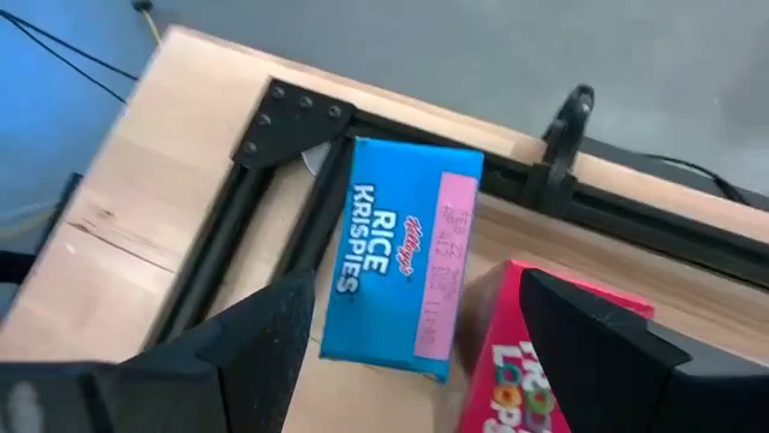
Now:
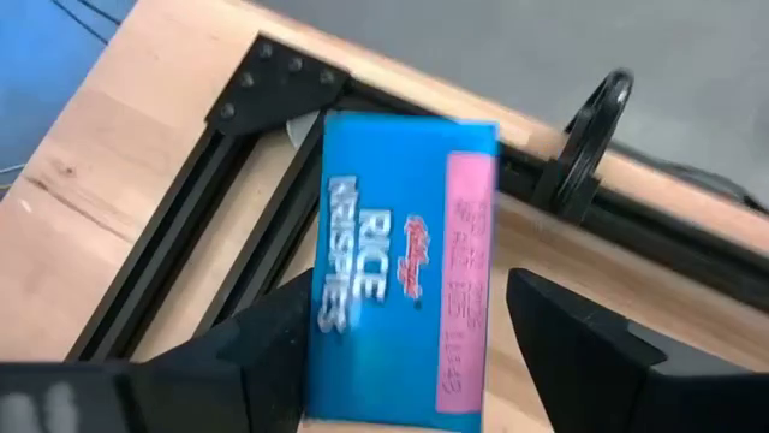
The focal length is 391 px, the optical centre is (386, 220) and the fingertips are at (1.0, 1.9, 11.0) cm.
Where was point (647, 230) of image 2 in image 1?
[622, 217]
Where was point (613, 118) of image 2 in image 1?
[581, 126]
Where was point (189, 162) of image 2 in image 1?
[222, 194]
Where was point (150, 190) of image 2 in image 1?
[184, 224]
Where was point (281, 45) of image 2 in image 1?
[292, 86]
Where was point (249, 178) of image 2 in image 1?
[272, 204]
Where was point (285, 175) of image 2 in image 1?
[306, 198]
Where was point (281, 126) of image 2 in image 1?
[296, 157]
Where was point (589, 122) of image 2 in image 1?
[562, 131]
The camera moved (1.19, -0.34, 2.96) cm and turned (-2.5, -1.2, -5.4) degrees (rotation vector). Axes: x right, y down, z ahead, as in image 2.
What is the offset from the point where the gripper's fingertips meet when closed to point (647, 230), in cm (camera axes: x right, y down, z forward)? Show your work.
Match in image 1: (622, 217)
Lens distortion: small
Without the rotation = (622, 217) rotated by (2.5, 1.2, 5.4) degrees = (633, 223)
Shift in x = 633 − 647 = -14 px
Pixels from centre = 633 − 386 = 247 px
Depth = (focal length × move right − pixels from centre × move ahead) / shift = (391 × 1.19 − 247 × 2.96) / (-14) = (465.29 − 731.12) / (-14) = -265.83 / (-14) = 19.0 cm
Right of the camera = (x − centre x) × depth / focal length = (647 − 386) × 19.0 / 391 = 12.7 cm
Down from the camera = (y − centre y) × depth / focal length = (230 − 220) × 19.0 / 391 = 0.5 cm
From the fingertips = (right, down, depth) − fingertips = (12.7, 0.5, 19.0) − (1.0, 1.9, 11.0) = (11.7, -1.4, 8.0) cm
If I closed now, would that point be between the fingertips? no
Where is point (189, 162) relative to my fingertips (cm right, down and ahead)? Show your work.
Match in image 1: (222, 194)
Lens distortion: small
Without the rotation = (222, 194) rotated by (2.5, 1.2, 5.4) degrees = (235, 162)
Shift in x = 235 − 189 = 46 px
Pixels from centre = 235 − 386 = -151 px
Depth = (focal length × move right − pixels from centre × move ahead) / shift = (391 × 1.19 − (-151) × 2.96) / 46 = (465.29 − (-446.96)) / 46 = 912.25 / 46 = 19.8 cm
Right of the camera = (x − centre x) × depth / focal length = (189 − 386) × 19.8 / 391 = -10.0 cm
Down from the camera = (y − centre y) × depth / focal length = (162 − 220) × 19.8 / 391 = -2.9 cm
From the fingertips = (right, down, depth) − fingertips = (-10.0, -2.9, 19.8) − (1.0, 1.9, 11.0) = (-11.0, -4.8, 8.8) cm
If I closed now, would that point be between the fingertips? no
